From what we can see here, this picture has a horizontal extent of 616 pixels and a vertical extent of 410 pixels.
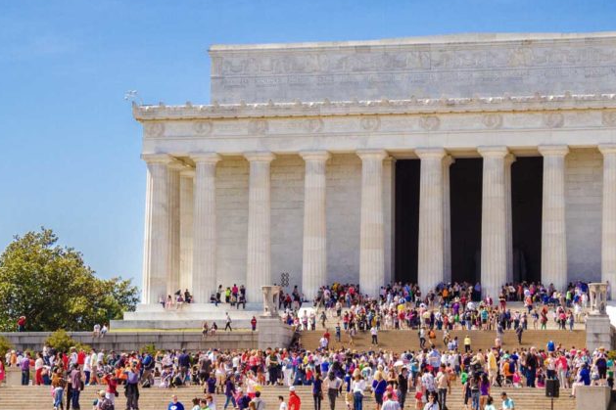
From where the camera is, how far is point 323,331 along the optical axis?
6041cm

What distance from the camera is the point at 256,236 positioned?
237 feet

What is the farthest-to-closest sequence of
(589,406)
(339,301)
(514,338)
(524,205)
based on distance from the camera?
(524,205) → (339,301) → (514,338) → (589,406)

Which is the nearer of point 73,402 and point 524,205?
point 73,402

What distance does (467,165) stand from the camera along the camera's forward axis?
80.2 m

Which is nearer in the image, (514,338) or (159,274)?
(514,338)

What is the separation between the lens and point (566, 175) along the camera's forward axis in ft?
236

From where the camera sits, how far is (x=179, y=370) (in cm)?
5093

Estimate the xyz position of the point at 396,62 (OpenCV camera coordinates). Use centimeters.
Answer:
(433, -704, 7390)

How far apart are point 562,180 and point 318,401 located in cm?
2856

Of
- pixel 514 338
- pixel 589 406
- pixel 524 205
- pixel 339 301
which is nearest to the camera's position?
pixel 589 406

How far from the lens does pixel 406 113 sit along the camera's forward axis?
70221mm

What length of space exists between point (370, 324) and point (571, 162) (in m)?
16.5

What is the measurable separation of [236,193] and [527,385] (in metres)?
29.4

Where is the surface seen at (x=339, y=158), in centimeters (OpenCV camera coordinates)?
(154, -231, 7371)

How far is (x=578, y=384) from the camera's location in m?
45.7

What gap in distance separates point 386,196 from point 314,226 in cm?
374

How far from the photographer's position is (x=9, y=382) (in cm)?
5264

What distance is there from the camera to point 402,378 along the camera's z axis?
4406 centimetres

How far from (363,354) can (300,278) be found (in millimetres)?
19452

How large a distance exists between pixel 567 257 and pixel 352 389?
98.5 ft

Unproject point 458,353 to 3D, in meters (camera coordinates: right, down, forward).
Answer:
(5.53, 5.46, 54.89)

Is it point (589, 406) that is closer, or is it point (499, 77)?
point (589, 406)
